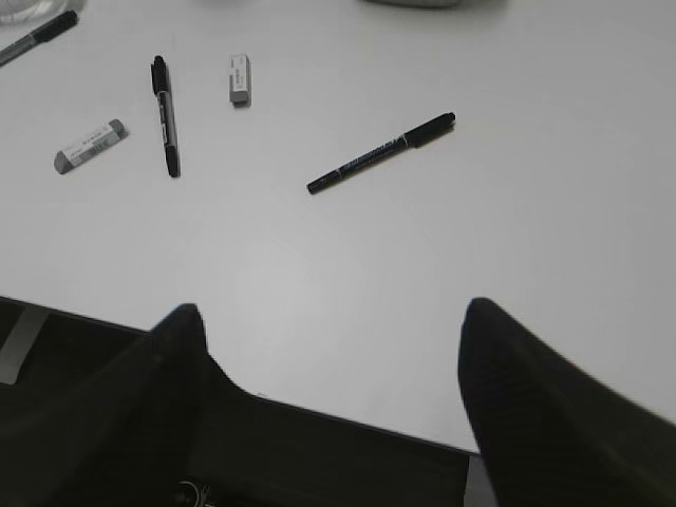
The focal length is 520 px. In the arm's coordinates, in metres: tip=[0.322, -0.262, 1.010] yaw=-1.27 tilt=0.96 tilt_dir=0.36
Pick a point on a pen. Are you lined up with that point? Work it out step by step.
Pen: pixel (380, 153)
Spot straight below the gripper: (366, 462)
Gap right in the image ~ 0.023 m
Gap up in the image ~ 0.227 m
Image right, in the arm's axes = (cos(yaw), sin(yaw)) = (cos(-1.27), sin(-1.27)) = (0.296, -0.955)
Image up, in the arm's axes = (-sin(yaw), cos(yaw)) = (0.955, 0.296)
Move = gap right * image right + gap up * image up = 0.023 * (0.296, -0.955) + 0.227 * (0.955, 0.296) = (0.224, 0.045) m
Target = tip + move = (0.322, -0.262) + (0.224, 0.045) = (0.546, -0.217) m
Length of the move = sqrt(0.224**2 + 0.045**2) = 0.228 m
Lined up (within 0.02 m)? 0.228 >= 0.02, so no
